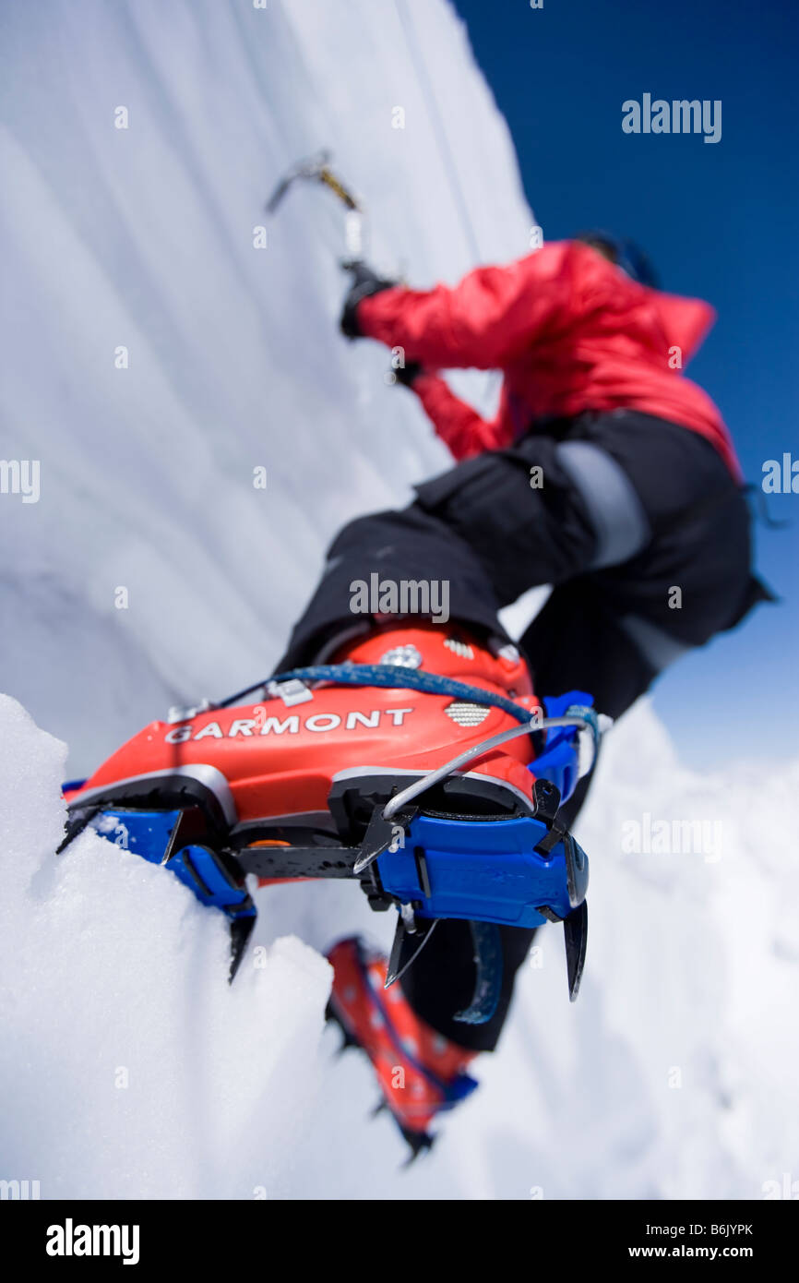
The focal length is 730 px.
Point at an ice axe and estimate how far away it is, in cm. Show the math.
Location: (338, 189)
Edges: (296, 163), (362, 256)
Size in pixels = √((362 − 296)² + (256 − 163)²) = 114 px
True size ≈ 30.5 cm
Depth = focal length × true size ÷ size in pixels = 730 × 30.5 ÷ 114 = 195.3 cm
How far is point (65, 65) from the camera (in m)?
1.37
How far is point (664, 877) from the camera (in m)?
2.33
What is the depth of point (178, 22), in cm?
162.1
